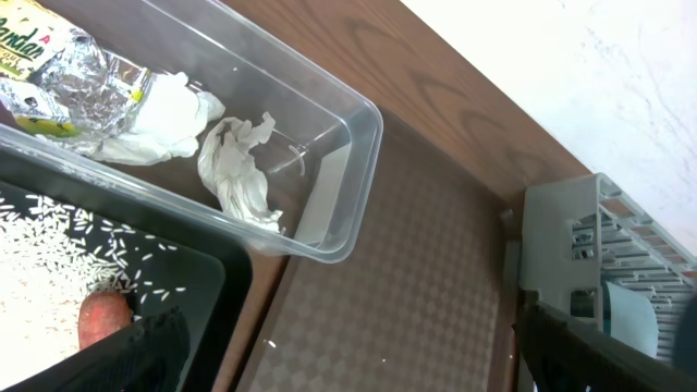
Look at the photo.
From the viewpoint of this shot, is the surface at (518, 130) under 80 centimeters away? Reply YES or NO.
YES

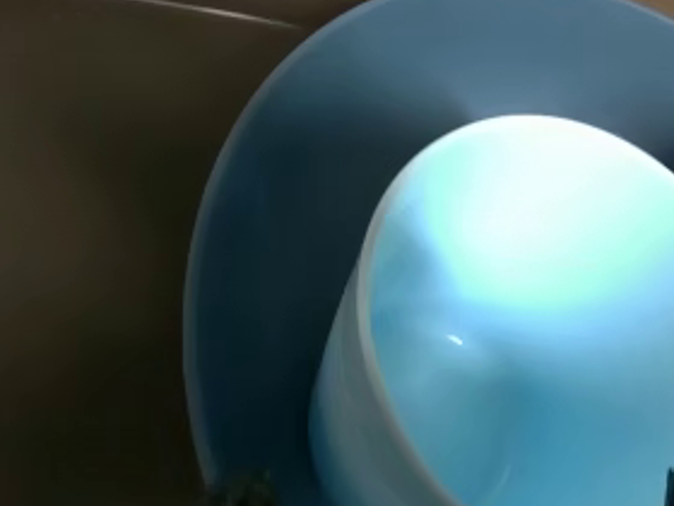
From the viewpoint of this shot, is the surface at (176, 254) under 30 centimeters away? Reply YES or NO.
YES

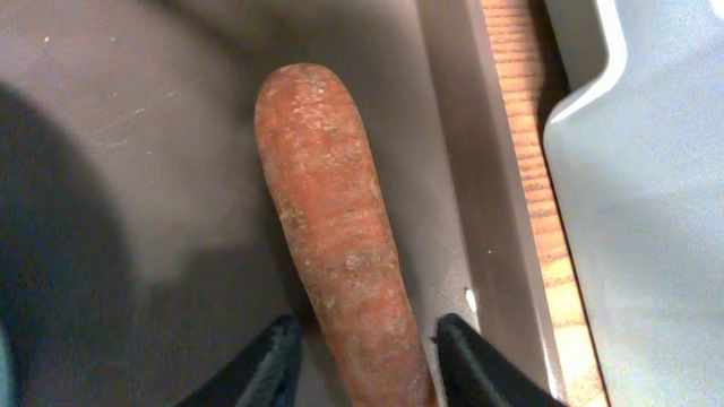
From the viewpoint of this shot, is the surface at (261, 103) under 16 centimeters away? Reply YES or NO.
YES

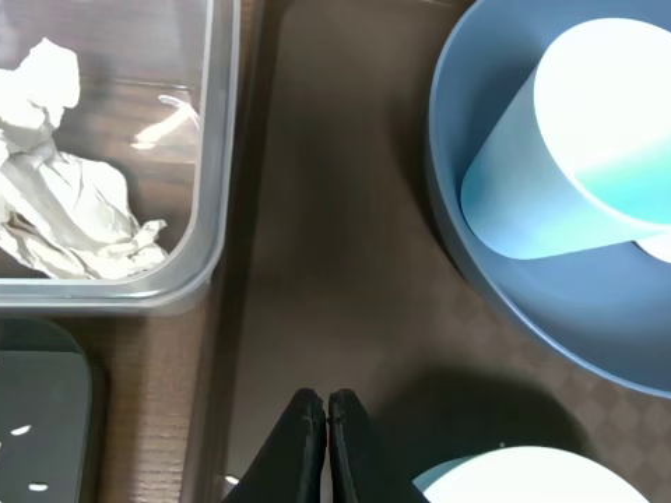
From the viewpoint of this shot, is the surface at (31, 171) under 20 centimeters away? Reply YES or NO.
YES

